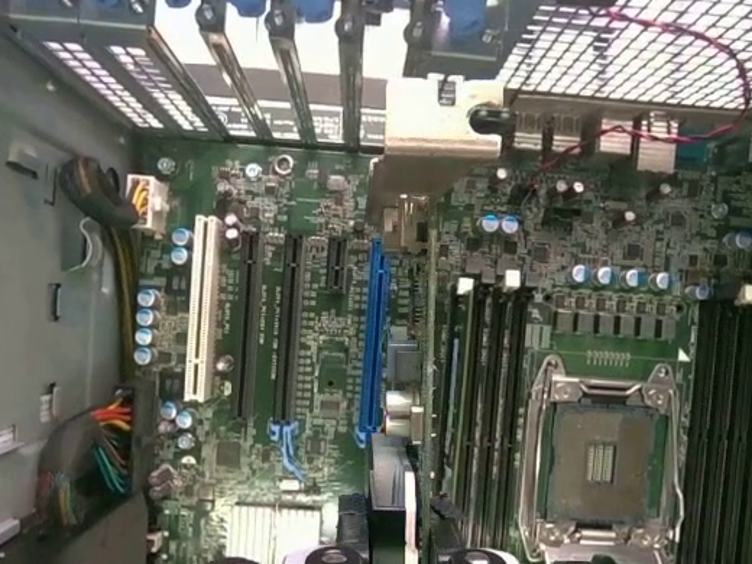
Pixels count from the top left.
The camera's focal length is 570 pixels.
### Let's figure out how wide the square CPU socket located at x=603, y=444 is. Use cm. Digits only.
5.1

